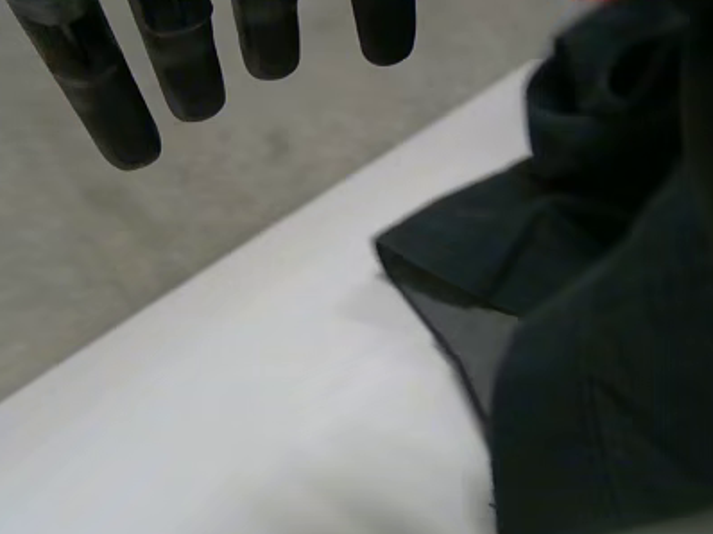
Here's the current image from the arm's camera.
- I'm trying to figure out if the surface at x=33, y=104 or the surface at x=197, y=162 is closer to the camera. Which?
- The surface at x=33, y=104 is in front.
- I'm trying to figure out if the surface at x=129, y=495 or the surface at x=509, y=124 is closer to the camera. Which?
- The surface at x=129, y=495 is in front.
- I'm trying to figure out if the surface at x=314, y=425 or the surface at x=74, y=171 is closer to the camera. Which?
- The surface at x=314, y=425 is in front.
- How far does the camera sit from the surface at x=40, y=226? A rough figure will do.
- The surface at x=40, y=226 sits about 64 centimeters away.
